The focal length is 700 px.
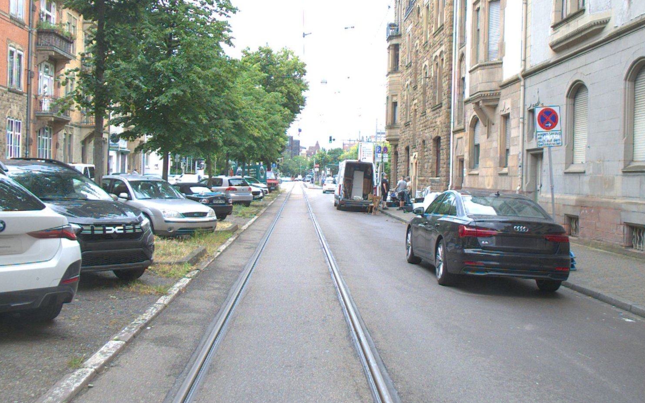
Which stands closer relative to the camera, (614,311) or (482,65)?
(614,311)

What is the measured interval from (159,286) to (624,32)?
1176 centimetres

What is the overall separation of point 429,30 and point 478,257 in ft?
95.8

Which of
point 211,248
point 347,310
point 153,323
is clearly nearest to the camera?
point 153,323

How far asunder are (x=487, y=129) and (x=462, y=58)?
19.0ft

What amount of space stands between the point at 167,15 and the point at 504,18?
11.9 m

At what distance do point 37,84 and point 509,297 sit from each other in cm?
3528

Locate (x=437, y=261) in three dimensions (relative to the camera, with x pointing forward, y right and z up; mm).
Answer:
(10998, 1783, -884)

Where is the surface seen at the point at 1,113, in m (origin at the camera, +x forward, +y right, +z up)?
(34.75, -16.04, 4.19)

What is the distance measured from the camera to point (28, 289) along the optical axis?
5.82 m

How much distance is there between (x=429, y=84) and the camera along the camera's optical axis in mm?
37312

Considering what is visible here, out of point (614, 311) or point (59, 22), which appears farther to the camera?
point (59, 22)

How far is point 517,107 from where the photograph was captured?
22.9 meters

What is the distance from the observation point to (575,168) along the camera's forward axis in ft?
59.9

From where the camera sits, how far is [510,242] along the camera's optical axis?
10145 millimetres

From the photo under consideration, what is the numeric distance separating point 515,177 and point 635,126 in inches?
304

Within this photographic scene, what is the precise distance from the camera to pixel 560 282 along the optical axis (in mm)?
10835

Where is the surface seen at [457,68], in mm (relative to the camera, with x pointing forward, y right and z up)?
(31548, 6050, 5698)

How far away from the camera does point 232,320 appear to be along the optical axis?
762cm

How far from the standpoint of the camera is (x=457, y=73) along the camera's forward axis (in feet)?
103

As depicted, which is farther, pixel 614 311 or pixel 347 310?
pixel 614 311

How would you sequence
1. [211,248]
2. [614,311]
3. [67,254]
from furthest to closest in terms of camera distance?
1. [211,248]
2. [614,311]
3. [67,254]

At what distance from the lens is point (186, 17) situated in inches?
779
